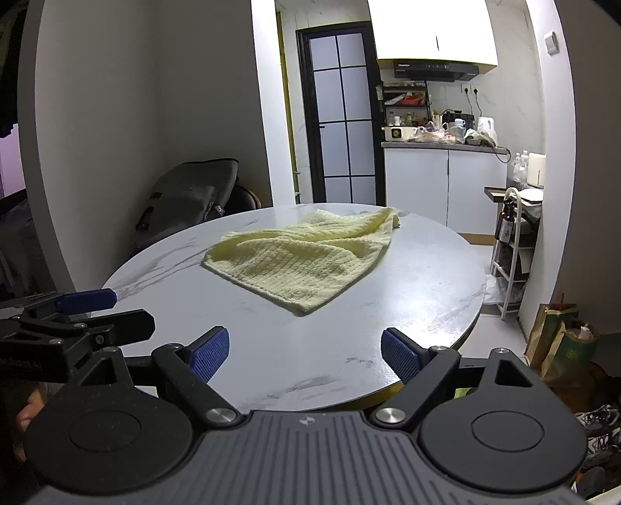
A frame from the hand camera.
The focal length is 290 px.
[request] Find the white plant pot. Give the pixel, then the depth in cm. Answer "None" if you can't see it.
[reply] None
[request] i need the depth for the range hood
Measure in cm. Answer "None" if you can't see it.
[reply] 169.5
[request] what depth is the point at (x=506, y=372) at
Measure in cm.
[reply] 7.3
